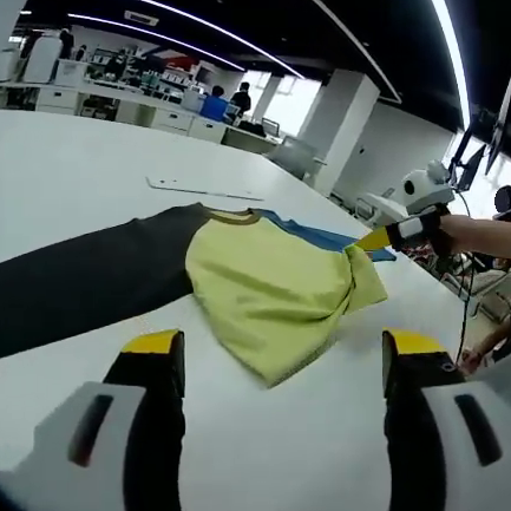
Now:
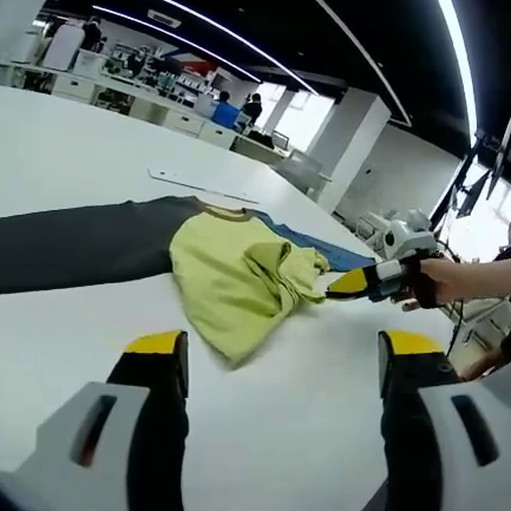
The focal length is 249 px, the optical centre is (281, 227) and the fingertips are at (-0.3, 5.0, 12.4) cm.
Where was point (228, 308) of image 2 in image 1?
[256, 323]
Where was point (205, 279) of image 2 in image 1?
[228, 295]
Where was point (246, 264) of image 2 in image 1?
[264, 272]
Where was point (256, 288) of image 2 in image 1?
[279, 296]
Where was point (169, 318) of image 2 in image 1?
[199, 344]
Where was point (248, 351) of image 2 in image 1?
[282, 366]
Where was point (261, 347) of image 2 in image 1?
[294, 358]
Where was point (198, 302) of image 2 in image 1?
[226, 322]
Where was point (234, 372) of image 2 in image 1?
[269, 389]
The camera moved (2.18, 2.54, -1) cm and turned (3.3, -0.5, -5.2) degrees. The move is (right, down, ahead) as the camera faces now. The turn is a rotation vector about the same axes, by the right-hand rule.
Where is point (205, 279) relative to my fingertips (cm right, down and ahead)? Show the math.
Match in image 1: (228, 295)
Lens distortion: small
Without the rotation = (228, 295) rotated by (-3.3, 0.5, 5.2) degrees = (223, 305)
Shift in y = 305 - 279 = 26 px
Pixels from centre = 305 - 227 = 78 px
Depth = (focal length * move down - pixels from centre * move ahead) / shift = (249 * 2.54 - 78 * (-1)) / 26 = (632.46 - (-78)) / 26 = 710.46 / 26 = 27.3 cm
Right of the camera: about -8.7 cm
Down from the camera: about 5.9 cm
Offset = (right, down, depth) - fingertips = (-8.7, 5.9, 27.3) - (-0.3, 5.0, 12.4) = (-8.4, 0.9, 14.9) cm
Between the fingers? no
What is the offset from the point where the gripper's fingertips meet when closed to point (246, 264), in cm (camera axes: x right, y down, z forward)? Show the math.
Match in image 1: (264, 272)
Lens distortion: small
Without the rotation = (264, 272) rotated by (-3.3, 0.5, 5.2) degrees = (261, 285)
Shift in y = 285 - 264 = 21 px
Pixels from centre = 285 - 227 = 58 px
Depth = (focal length * move down - pixels from centre * move ahead) / shift = (249 * 2.54 - 58 * (-1)) / 21 = (632.46 - (-58)) / 21 = 690.46 / 21 = 32.9 cm
Right of the camera = (x - centre x) * depth / focal length = (246 - 281) * 32.9 / 249 = -4.6 cm
Down from the camera = (y - centre y) * depth / focal length = (264 - 227) * 32.9 / 249 = 4.9 cm
Offset = (right, down, depth) - fingertips = (-4.6, 4.9, 32.9) - (-0.3, 5.0, 12.4) = (-4.3, -0.1, 20.5) cm
Between the fingers? no
